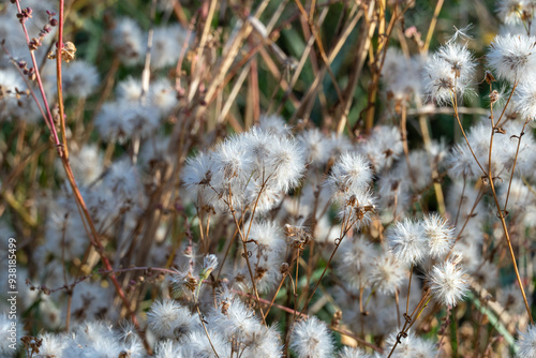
Input: Tell me the width of the wildflower seed head at <448, 283> in the real world. Measure in cm. Answer in a sentence.
Output: The real width of the wildflower seed head at <448, 283> is roughly 1.7 centimetres.
Input: How wide do my fingers need to spread to hold the fluffy white seed head at <448, 73> (cm)? Answer in a sentence.
Output: In reality, the fluffy white seed head at <448, 73> is 2.0 centimetres wide.
Input: What is the Euclidean distance between the fluffy white seed head at <448, 73> and the wildflower seed head at <448, 283> (cm)? Answer in a sentence.
Output: The Euclidean distance from the fluffy white seed head at <448, 73> to the wildflower seed head at <448, 283> measures 8.4 centimetres.
Input: From the camera, how far is the wildflower seed head at <448, 283> (cm)? Answer in a sentence.
Output: Relative to the camera, the wildflower seed head at <448, 283> sits at a depth of 31.7 centimetres.
Input: How far does the camera sit from the fluffy white seed head at <448, 73> (cm)? Answer in a sentence.
Output: The camera sees the fluffy white seed head at <448, 73> at a depth of 33.5 centimetres.
